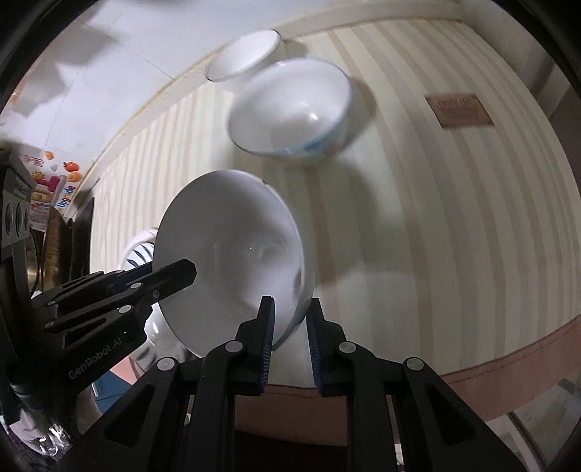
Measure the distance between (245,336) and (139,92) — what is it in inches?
18.68

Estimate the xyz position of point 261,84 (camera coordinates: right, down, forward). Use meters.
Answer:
(-0.027, -0.164, 0.190)

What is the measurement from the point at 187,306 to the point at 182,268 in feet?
0.091

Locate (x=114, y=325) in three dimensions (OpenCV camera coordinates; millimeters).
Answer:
(-81, 38, 76)

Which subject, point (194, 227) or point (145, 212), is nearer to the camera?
point (194, 227)

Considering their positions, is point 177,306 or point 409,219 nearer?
point 177,306

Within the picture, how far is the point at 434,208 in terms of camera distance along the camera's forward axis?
160 millimetres

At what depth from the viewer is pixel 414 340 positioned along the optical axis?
0.505 ft

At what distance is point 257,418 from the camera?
0.198 metres

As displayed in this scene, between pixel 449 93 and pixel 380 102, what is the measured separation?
0.087 m

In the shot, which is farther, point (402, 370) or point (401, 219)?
point (401, 219)

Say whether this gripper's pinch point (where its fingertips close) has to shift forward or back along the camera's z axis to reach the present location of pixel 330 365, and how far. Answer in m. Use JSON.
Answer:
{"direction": "back", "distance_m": 0.061}

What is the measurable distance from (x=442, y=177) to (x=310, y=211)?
128mm

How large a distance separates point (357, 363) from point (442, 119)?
0.228m

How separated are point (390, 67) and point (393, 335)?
0.942 ft

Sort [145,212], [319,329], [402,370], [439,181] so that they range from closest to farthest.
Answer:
[402,370]
[319,329]
[439,181]
[145,212]

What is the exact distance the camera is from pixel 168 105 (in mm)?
335

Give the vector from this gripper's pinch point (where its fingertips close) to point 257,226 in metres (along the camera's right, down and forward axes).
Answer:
(-0.023, -0.049, 0.029)

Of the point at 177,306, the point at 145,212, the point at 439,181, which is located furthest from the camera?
the point at 145,212

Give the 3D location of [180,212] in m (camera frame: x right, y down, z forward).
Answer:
(-0.076, -0.022, 0.145)

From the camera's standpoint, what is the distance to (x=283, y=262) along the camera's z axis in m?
0.155

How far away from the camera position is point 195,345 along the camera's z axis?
12.6 centimetres

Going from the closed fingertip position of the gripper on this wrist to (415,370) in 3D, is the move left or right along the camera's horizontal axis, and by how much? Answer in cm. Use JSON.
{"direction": "right", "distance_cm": 4.1}

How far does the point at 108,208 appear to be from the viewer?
40.1cm

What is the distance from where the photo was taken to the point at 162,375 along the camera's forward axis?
2.16 inches

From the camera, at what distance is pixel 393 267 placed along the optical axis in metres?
0.170

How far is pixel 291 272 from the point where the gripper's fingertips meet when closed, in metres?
0.028
